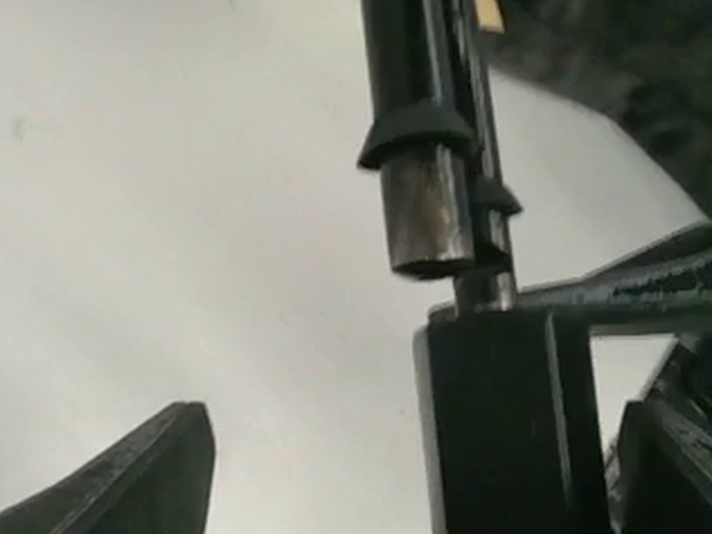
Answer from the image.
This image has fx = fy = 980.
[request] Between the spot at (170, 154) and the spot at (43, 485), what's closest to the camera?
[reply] spot at (43, 485)
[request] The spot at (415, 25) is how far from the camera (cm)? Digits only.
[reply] 10.5
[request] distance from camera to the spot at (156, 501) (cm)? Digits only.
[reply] 11.9
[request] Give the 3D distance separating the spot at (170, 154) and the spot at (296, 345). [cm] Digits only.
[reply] 10.3
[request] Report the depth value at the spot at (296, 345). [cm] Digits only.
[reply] 44.3
